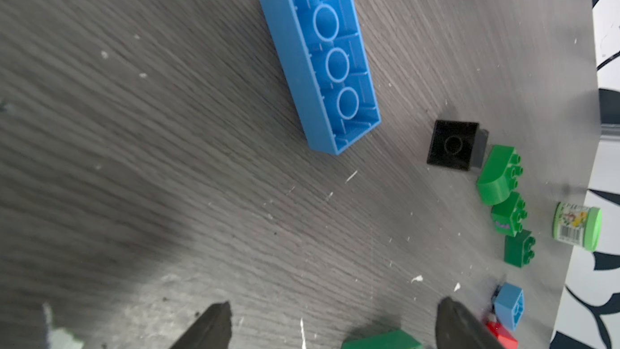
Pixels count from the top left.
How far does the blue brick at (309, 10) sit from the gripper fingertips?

About 10.3cm

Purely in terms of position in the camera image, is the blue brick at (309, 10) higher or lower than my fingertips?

Higher

